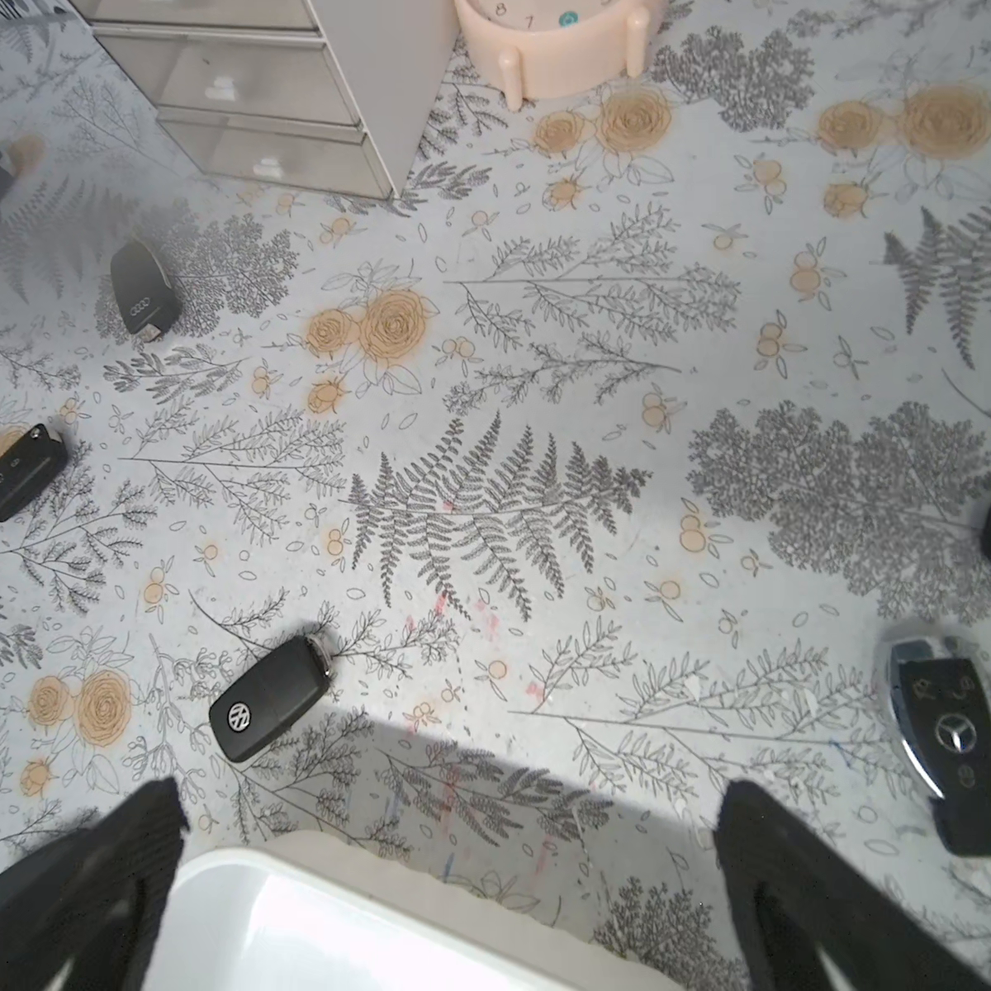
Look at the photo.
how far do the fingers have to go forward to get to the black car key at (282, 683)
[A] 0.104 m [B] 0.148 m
[B]
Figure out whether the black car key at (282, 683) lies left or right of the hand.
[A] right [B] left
[B]
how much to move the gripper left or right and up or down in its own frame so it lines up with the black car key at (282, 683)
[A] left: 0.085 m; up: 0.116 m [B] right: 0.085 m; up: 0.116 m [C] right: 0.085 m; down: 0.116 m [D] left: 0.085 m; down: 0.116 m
[D]
